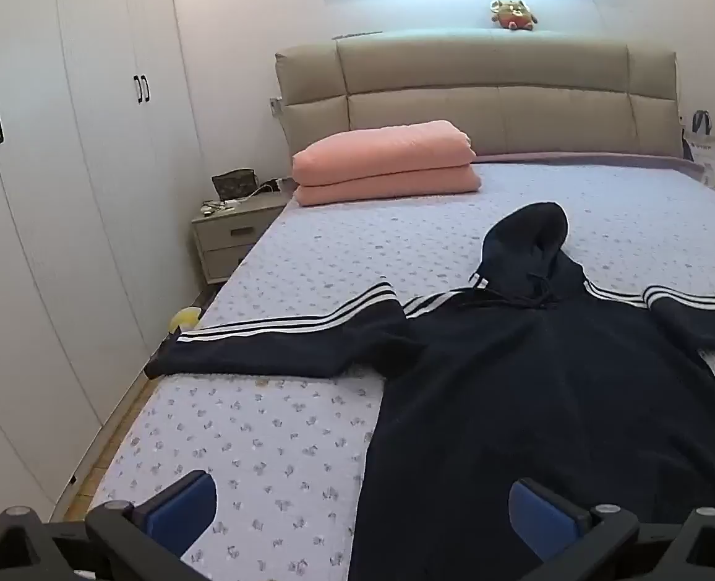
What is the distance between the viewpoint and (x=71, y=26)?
1194 mm

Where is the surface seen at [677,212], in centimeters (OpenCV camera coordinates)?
(101.6, -29.5, 121.9)

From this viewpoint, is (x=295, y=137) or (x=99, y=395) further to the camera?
(x=295, y=137)

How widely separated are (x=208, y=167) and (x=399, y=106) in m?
1.022

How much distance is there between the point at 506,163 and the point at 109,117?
160.4cm

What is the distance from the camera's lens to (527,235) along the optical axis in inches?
37.57

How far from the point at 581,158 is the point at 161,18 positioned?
6.628 ft

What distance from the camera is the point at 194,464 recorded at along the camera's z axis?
523 mm

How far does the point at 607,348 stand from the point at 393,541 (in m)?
0.436

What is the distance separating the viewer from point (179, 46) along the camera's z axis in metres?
1.972

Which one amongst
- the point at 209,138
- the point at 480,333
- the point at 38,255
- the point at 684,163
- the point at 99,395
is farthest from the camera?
the point at 209,138

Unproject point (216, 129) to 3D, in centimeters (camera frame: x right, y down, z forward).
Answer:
(-70.6, -84.0, 218.9)

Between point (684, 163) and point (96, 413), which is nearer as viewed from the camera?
point (96, 413)

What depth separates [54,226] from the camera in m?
1.199

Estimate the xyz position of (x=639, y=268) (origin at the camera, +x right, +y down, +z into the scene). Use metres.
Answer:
(0.606, -0.069, 0.869)

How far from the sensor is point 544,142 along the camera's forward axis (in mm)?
1889

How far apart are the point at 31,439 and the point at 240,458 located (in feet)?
2.965

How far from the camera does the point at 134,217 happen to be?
163.6 centimetres

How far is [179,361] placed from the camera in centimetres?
73.5

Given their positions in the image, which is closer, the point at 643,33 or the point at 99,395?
the point at 99,395

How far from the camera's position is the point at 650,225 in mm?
1115

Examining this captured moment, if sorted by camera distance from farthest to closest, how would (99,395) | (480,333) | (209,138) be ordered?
1. (209,138)
2. (99,395)
3. (480,333)

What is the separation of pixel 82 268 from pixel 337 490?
49.40 inches
